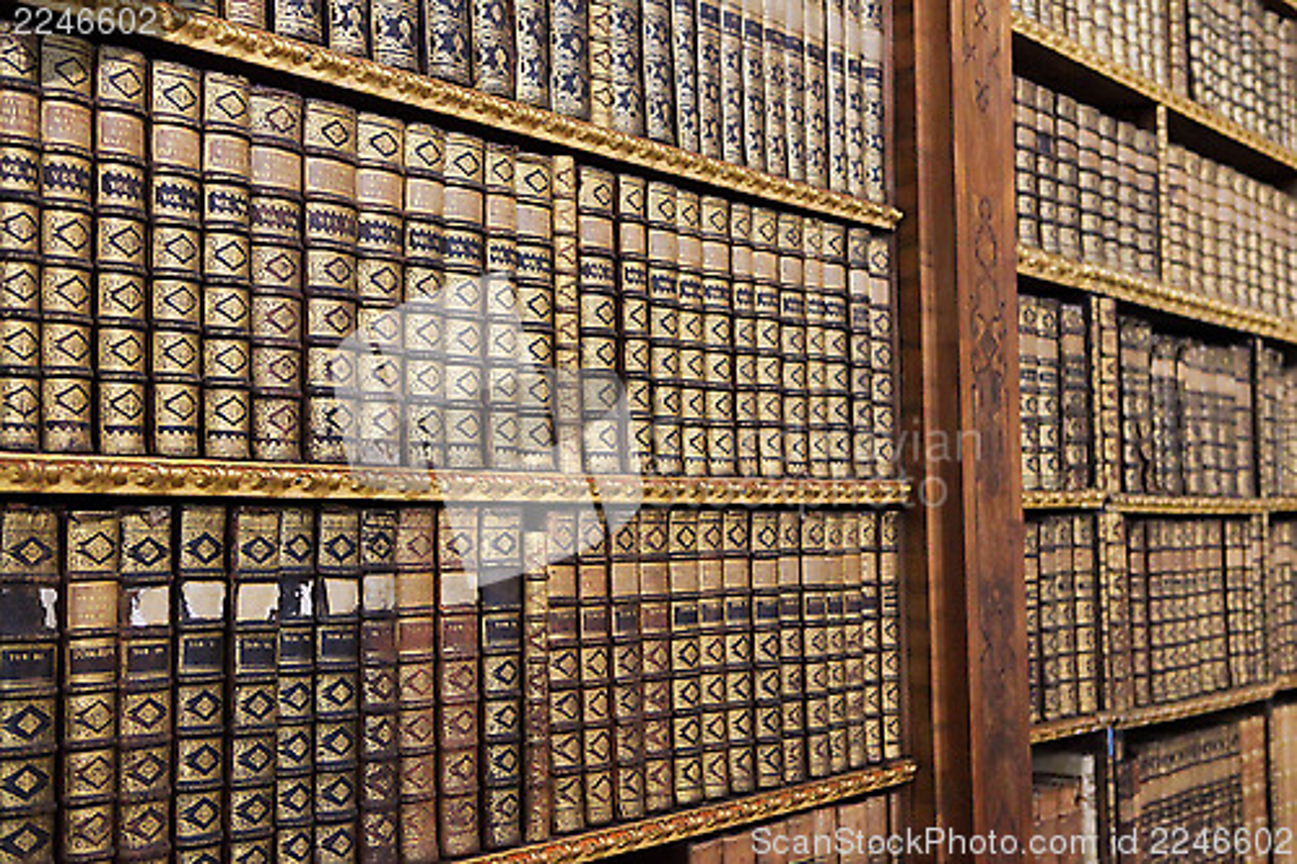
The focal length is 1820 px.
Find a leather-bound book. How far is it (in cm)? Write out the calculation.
Location: (68, 245)
Edge pixels: (63, 37), (68, 452)
Size in the image = √((68 − 63)² + (452 − 37)²) = 415 px
Real size ≈ 38.0 cm
Depth = focal length × real size ÷ size in the image = 1820 × 38.0 ÷ 415 = 166.7 cm
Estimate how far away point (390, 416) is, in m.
1.819
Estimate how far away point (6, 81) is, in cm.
165.4
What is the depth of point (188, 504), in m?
1.724
